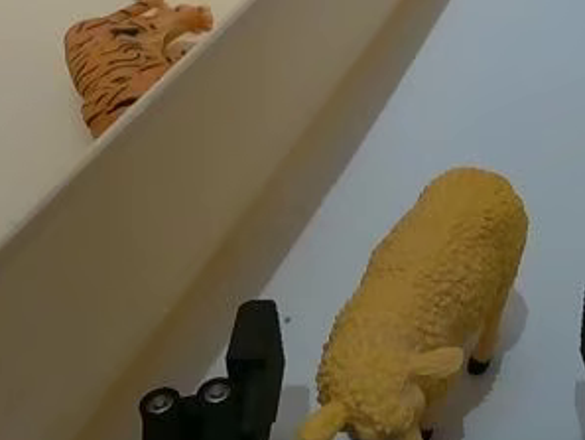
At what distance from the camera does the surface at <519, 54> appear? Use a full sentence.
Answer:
From the viewpoint of this photo, the surface at <519, 54> is 28.9 centimeters away.
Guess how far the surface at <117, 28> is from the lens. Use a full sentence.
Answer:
The surface at <117, 28> is at a depth of 26.9 centimeters.
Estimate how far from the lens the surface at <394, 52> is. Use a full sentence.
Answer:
The surface at <394, 52> appears at a camera distance of 29.5 centimeters.
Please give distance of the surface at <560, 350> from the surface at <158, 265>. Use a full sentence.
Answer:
In the real scene, the surface at <560, 350> and the surface at <158, 265> are separated by 11.0 centimeters, point to point.
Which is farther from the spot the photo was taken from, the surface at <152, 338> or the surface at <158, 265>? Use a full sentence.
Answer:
From the camera's viewpoint, the farther of the surface at <152, 338> and the surface at <158, 265> is the surface at <152, 338>.
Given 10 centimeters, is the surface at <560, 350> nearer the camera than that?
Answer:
no
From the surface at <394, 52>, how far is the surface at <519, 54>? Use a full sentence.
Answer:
The real-world distance between the surface at <394, 52> and the surface at <519, 54> is approximately 4.8 centimeters.
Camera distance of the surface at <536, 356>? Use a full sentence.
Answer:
By my estimate, the surface at <536, 356> is 21.1 centimeters from the camera.
